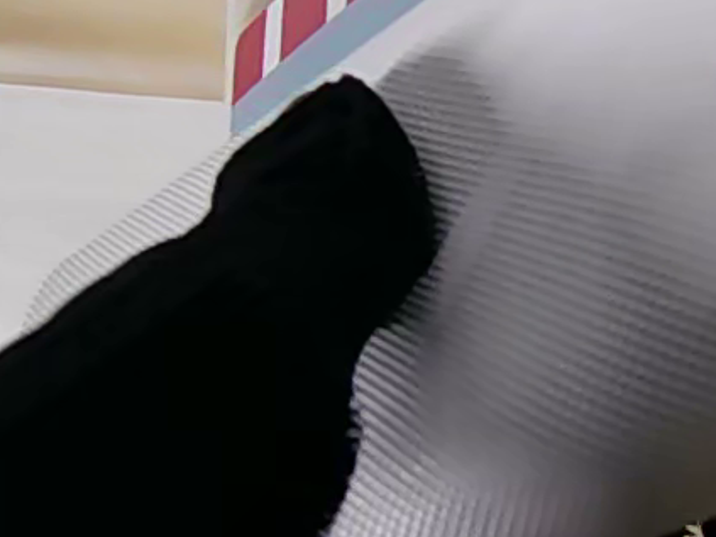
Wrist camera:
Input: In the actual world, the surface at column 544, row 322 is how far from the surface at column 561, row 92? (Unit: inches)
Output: 0.9 inches
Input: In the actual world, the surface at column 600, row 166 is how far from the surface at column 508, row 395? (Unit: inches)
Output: 1.0 inches
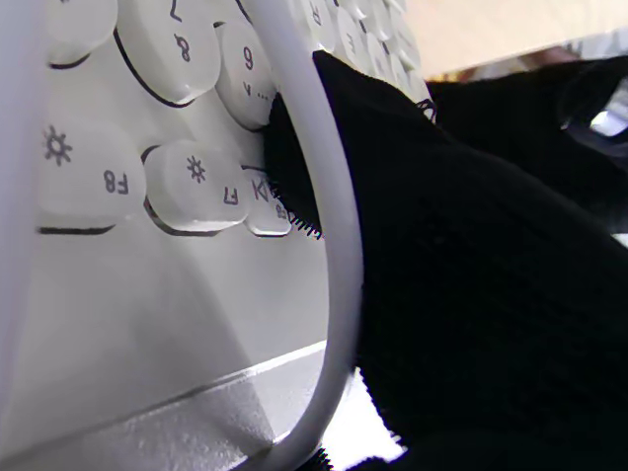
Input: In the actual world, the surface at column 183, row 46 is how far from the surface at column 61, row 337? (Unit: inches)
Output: 2.1 inches
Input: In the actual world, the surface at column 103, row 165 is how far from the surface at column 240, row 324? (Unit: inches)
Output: 1.5 inches
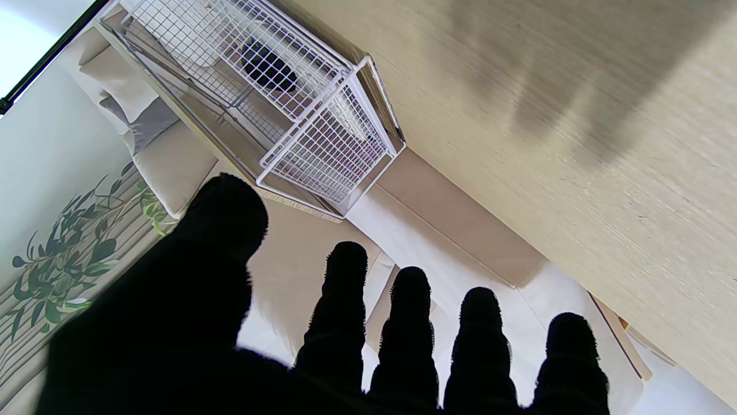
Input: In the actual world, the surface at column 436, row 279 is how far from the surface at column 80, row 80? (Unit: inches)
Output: 38.1 inches
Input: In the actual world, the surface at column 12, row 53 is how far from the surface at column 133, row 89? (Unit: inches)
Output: 15.3 inches
